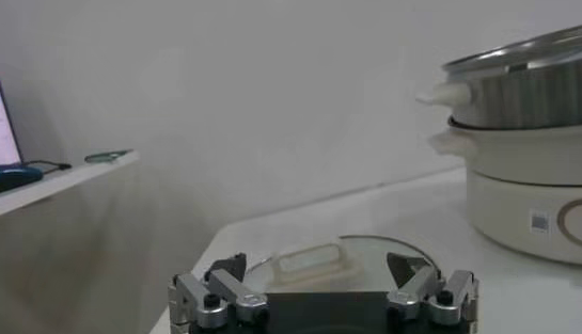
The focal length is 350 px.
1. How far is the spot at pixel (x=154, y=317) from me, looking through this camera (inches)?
34.3 inches
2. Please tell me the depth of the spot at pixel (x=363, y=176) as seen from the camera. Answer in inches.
29.4 inches
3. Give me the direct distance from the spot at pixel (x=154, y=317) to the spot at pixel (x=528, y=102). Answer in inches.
35.5 inches
